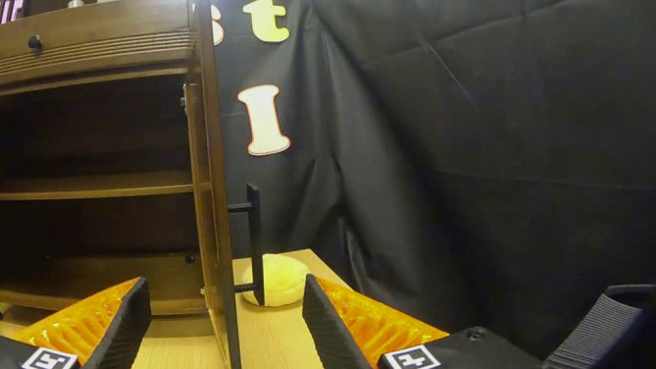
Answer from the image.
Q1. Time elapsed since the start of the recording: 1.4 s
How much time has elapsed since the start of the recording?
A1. 1.4 seconds

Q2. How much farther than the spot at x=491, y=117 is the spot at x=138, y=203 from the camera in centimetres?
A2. 11.7

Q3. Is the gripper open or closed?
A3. The gripper is open.

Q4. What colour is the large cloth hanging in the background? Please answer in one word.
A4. Black

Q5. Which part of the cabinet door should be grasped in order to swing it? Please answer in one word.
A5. Handle

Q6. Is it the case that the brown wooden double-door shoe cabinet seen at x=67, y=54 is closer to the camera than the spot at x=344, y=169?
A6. Yes.

